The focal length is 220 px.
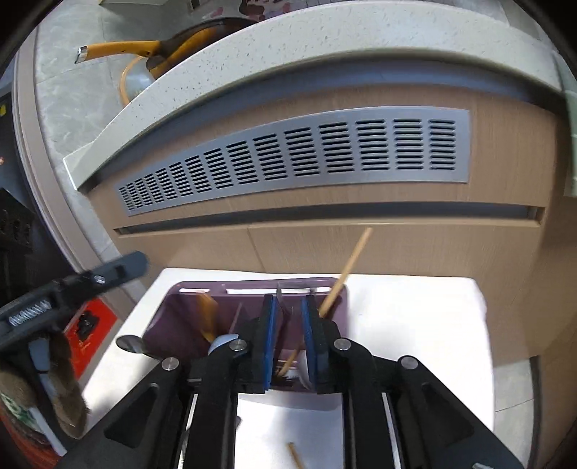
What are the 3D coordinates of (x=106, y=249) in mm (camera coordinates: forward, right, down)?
(491, -527, 15)

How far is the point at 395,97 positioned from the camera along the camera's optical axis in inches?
6.10

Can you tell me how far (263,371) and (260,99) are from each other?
23.5cm

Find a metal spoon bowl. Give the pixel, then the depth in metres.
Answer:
(130, 342), 0.151 metres

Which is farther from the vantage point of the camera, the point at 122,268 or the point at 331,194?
the point at 331,194

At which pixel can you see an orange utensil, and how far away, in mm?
[207,315], 215 mm

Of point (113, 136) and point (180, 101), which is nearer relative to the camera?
point (180, 101)

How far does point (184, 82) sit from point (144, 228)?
0.36 metres

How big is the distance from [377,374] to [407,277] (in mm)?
256

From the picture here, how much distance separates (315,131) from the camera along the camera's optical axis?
7.95 inches

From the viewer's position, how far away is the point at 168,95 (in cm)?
18.7

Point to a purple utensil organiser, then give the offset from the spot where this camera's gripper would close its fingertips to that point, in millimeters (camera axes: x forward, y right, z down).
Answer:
[173, 321], offset (80, -125, 47)

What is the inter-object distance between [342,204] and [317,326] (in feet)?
0.63

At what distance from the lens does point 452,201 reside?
7.62 inches

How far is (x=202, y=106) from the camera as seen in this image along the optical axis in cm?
21.6

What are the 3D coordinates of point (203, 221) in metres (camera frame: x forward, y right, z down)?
(0.350, -0.139, -0.039)

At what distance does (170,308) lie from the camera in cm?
20.8

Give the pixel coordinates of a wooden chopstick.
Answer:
(346, 270)

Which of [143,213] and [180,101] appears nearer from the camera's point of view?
[180,101]

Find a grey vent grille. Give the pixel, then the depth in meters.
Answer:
[307, 154], 0.221 meters

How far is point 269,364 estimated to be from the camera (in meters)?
0.07

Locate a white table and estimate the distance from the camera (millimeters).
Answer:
(404,324), 223 millimeters

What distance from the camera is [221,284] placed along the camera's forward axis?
0.687ft
